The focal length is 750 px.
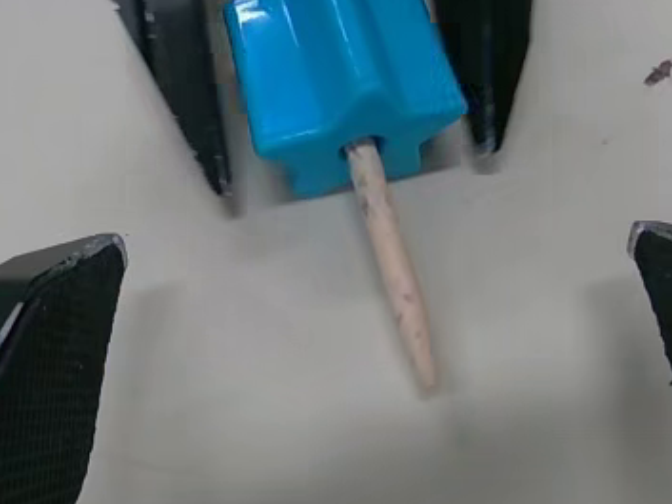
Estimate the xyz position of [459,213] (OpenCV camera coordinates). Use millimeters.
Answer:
(21, -7, 129)

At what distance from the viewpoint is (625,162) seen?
133mm

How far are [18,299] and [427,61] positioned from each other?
7.3 cm

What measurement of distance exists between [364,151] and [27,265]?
55 mm

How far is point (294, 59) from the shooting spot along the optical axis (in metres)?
0.118

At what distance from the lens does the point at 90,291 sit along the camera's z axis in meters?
0.089

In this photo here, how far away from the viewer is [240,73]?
0.117 meters

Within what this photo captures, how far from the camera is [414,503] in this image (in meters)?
0.110

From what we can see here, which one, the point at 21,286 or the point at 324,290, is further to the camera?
the point at 324,290

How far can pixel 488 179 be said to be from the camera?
0.132 m

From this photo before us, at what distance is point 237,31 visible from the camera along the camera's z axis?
11.9cm

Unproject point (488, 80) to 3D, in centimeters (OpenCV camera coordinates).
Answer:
(2.5, -2.8, 12.0)

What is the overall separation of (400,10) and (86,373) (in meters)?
0.075

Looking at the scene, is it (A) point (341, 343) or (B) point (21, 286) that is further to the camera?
(A) point (341, 343)

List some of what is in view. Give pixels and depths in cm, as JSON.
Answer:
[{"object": "blue block", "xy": [345, 69], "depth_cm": 11.0}]

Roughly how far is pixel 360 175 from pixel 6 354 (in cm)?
6.4

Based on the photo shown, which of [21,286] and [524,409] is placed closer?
[21,286]

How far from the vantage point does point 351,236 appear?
12.8 centimetres
